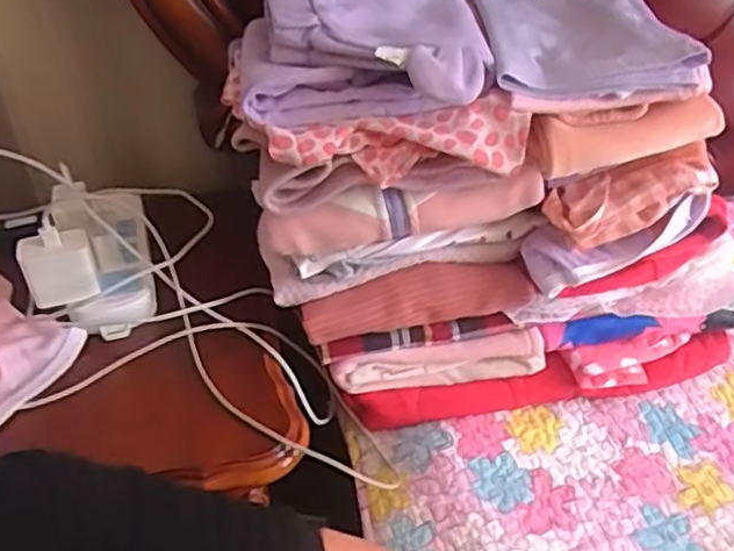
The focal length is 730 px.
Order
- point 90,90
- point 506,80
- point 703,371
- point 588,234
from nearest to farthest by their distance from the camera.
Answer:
point 506,80 → point 588,234 → point 703,371 → point 90,90

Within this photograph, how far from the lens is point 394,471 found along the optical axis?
2.082 feet

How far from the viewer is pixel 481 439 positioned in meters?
0.638

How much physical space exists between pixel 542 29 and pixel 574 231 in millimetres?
168

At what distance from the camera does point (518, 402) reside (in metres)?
0.665

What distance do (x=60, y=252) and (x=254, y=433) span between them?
0.215 metres

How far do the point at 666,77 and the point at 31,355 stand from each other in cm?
53.7

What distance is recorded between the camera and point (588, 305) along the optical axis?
65.4cm

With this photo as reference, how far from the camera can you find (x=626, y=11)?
1.972ft

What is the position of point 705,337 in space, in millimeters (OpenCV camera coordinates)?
(326, 60, 689)

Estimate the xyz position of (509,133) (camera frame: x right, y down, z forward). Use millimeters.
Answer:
(105, -105, 532)

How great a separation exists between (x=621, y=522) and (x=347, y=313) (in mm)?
282

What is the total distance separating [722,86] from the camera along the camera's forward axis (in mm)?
818

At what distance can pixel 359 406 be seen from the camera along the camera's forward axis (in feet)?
2.188

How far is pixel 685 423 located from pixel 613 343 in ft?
0.327

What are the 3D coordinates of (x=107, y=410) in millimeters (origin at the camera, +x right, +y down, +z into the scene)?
(-204, 106, 591)

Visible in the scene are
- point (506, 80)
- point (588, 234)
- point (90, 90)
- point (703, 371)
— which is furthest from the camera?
point (90, 90)

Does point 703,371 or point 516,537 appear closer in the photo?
point 516,537

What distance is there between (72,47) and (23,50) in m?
0.091

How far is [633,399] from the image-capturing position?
67.6 cm

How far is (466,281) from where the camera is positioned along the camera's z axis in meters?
0.626

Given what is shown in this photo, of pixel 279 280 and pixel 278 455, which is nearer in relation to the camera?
pixel 278 455
